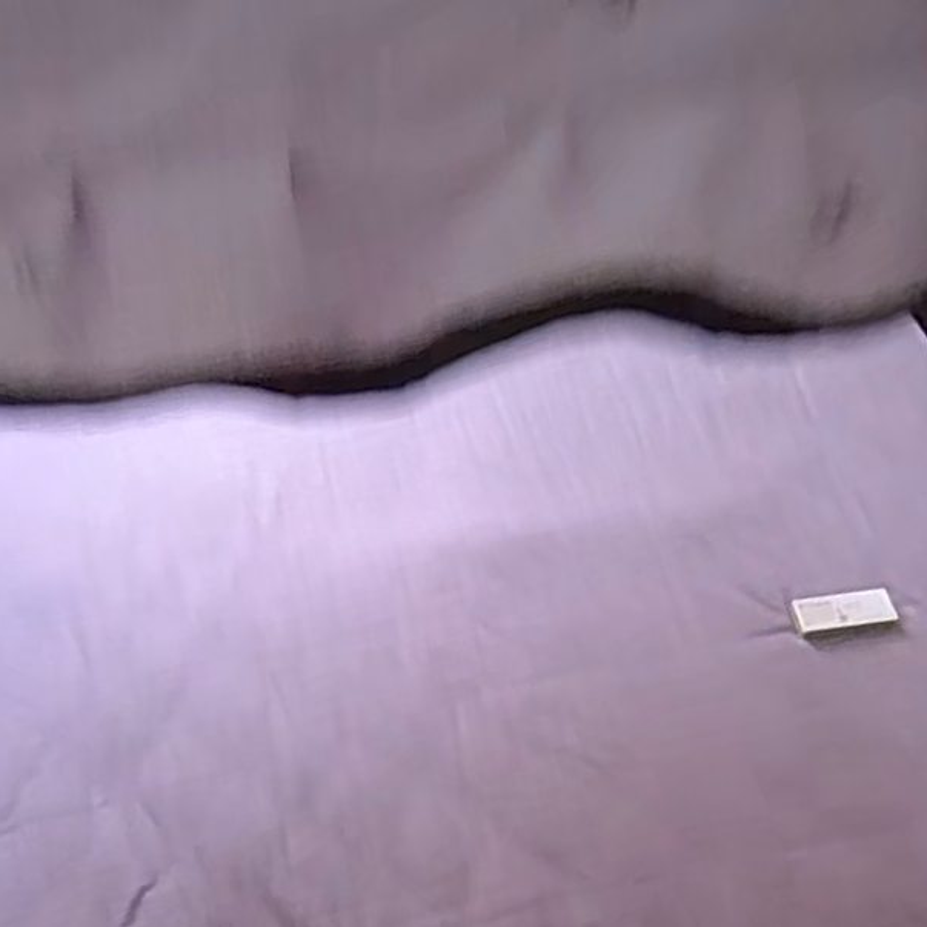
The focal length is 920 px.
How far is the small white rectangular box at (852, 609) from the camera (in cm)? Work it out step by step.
Edges: (793, 619), (894, 604)
Actual span ≈ 13.2 cm
Apparent span = √((894 - 793)² + (619 - 604)²) = 102 px
Depth = focal length · actual span / apparent span = 920 · 13.2 / 102 = 119.1 cm
